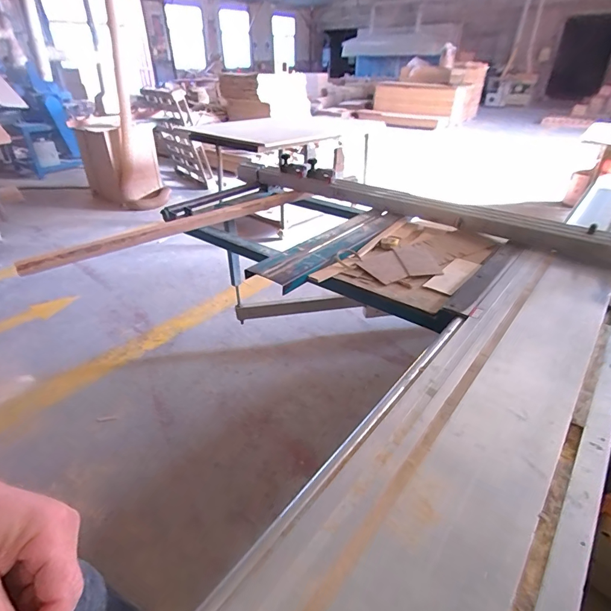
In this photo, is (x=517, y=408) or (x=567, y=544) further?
(x=517, y=408)

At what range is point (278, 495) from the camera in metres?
1.413

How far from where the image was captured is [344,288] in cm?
109.9

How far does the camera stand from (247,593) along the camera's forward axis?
43.1 cm

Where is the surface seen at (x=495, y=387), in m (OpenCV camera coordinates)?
(0.343, 0.147, 0.695)

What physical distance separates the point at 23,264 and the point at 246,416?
1.065 metres

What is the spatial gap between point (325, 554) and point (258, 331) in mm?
1836

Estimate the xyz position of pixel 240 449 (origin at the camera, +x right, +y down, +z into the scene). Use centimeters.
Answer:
(-27.1, 60.3, 161.0)

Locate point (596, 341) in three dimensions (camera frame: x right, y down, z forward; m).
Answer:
(0.607, 0.076, 0.803)

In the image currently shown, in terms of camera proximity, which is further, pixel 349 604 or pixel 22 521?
pixel 349 604

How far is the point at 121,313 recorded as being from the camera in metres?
2.316

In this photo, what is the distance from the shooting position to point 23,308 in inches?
86.86

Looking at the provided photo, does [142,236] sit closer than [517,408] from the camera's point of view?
No

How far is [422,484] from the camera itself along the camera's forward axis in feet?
1.739

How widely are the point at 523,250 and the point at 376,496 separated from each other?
1040mm

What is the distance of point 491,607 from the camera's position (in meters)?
0.414

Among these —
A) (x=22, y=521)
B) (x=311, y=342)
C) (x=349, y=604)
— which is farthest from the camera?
(x=311, y=342)

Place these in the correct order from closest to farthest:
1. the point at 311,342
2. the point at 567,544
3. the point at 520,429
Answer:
the point at 567,544, the point at 520,429, the point at 311,342

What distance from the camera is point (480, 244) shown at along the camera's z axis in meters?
1.257

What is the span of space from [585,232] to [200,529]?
1546mm

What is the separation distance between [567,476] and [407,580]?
0.957 feet

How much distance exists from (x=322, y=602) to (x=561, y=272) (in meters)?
1.138

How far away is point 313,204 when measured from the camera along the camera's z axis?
1.719 meters
